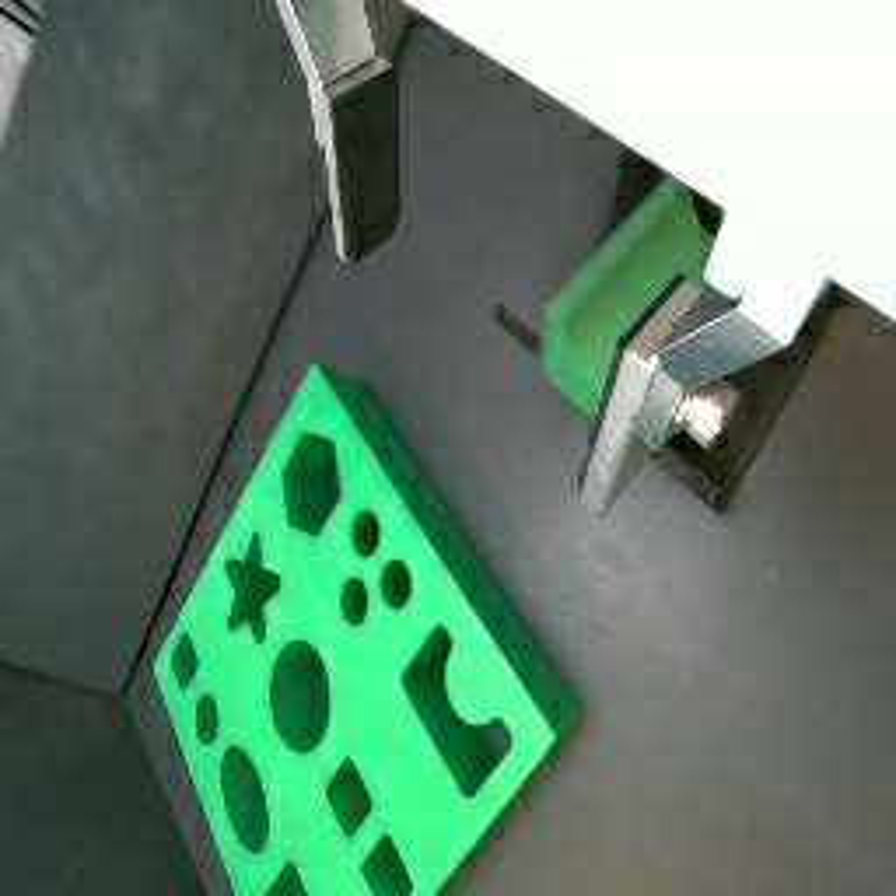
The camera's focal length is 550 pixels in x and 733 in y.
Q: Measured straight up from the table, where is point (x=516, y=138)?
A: About 0.0cm
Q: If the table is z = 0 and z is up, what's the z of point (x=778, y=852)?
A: About 0.0cm
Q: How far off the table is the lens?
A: About 32.0cm
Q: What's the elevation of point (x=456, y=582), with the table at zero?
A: About 4.8cm
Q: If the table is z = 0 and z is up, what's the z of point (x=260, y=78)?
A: About 6.4cm
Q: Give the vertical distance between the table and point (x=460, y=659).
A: About 4.9cm
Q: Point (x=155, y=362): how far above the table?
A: About 5.9cm
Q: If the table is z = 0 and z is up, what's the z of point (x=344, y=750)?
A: About 4.9cm
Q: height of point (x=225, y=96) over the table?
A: About 7.6cm
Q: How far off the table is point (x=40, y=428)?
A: About 10.2cm
